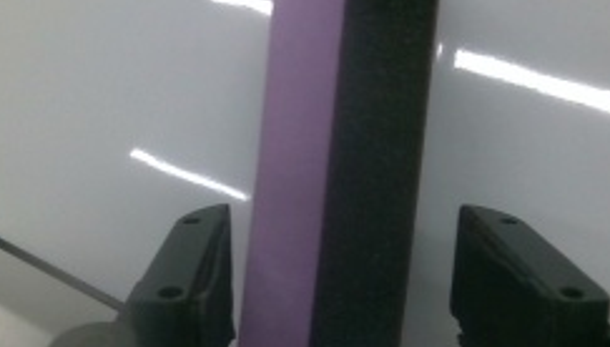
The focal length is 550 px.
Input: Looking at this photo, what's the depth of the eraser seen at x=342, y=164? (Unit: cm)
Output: about 8.3 cm
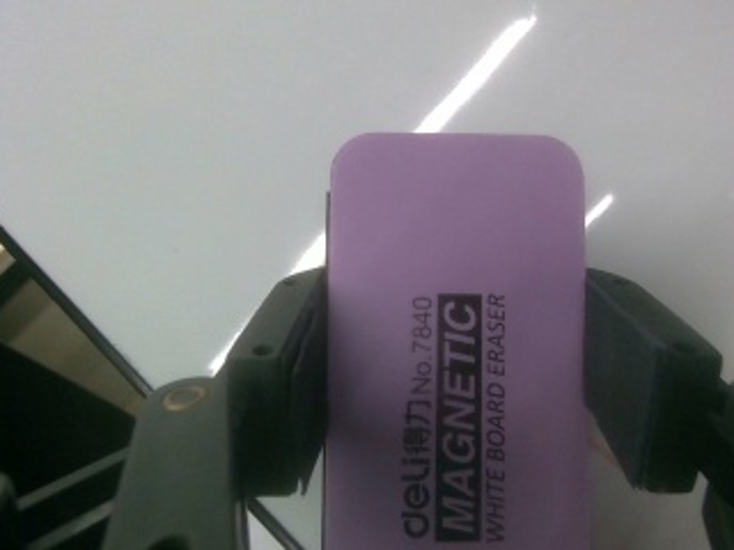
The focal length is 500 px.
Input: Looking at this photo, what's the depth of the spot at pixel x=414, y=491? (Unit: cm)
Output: about 9.4 cm
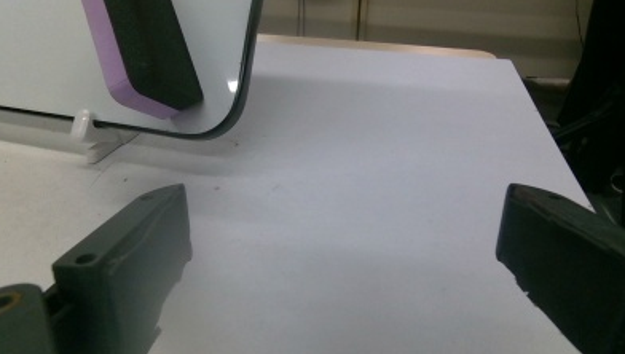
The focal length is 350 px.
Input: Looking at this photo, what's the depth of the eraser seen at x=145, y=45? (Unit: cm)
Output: about 17.9 cm
